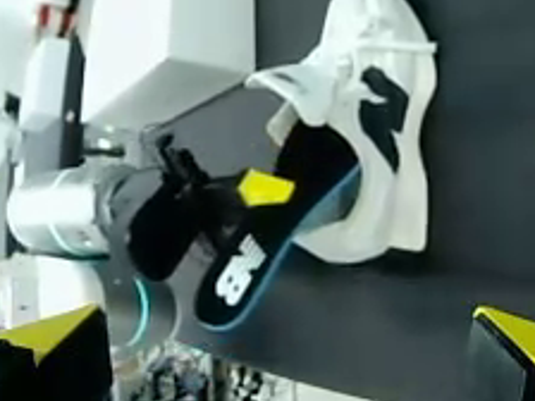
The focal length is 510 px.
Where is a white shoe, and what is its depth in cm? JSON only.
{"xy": [366, 82], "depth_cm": 44.7}
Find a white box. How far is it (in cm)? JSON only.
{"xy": [175, 5], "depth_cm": 63.9}
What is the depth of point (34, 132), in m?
1.944
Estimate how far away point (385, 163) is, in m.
0.435
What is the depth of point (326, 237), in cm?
42.1
